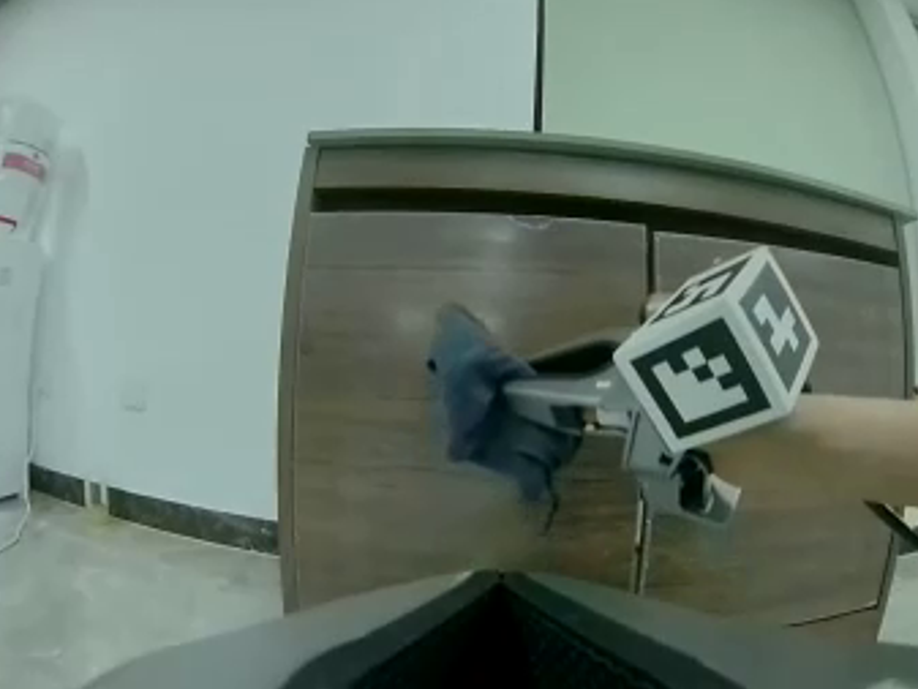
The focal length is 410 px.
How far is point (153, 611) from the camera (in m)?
0.584
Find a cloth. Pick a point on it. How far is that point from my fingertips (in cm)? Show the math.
Where the fingertips would meet: at (513, 562), depth ≈ 11.0 cm
Cloth: at (488, 434), depth ≈ 31.0 cm
Ahead = object depth − fingertip depth = 31.0 − 11.0 = 20.0 cm
Right of the fingertips ≈ -0.5 cm
Down from the fingertips ≈ -0.8 cm
Straight-line distance = √(ahead² + right² + down²) = √(20.0² + (-0.5)² + (-0.8)²) = 20.0 cm
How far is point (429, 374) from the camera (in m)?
0.394
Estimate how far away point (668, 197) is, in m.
0.394
